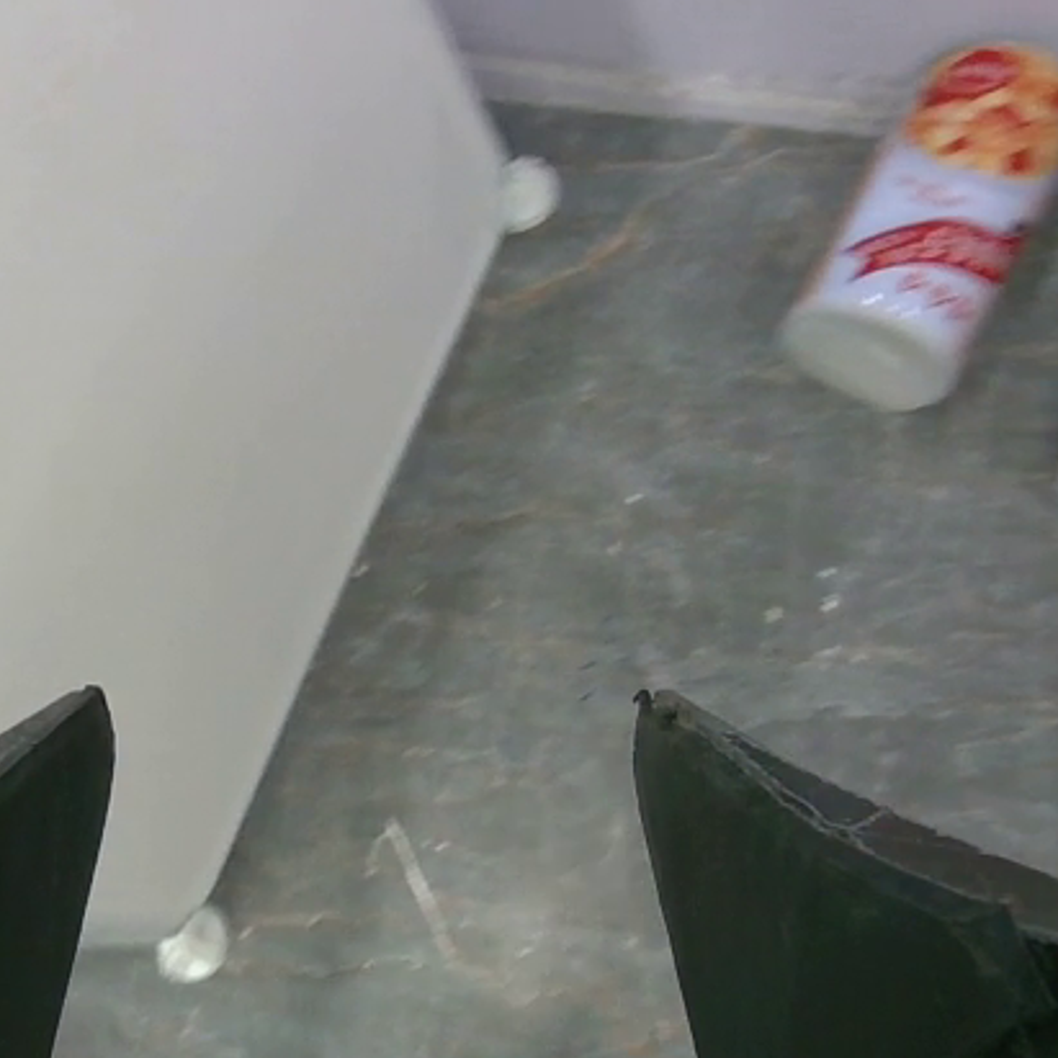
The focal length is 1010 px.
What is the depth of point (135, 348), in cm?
32.9
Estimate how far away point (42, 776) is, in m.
0.118
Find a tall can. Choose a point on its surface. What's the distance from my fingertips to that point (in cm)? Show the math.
Where the fingertips would meet: at (368, 724), depth ~ 14.9 cm
Tall can: at (886, 317), depth ~ 35.8 cm
Forward = object depth - fingertip depth = 35.8 - 14.9 = 20.9 cm
Right of the fingertips ~ 18.4 cm
Down from the fingertips ~ -12.2 cm
Straight-line distance = sqrt(forward**2 + right**2 + down**2) = sqrt(20.9**2 + 18.4**2 + (-12.2)**2) = 30.4 cm
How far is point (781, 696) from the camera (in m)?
0.399
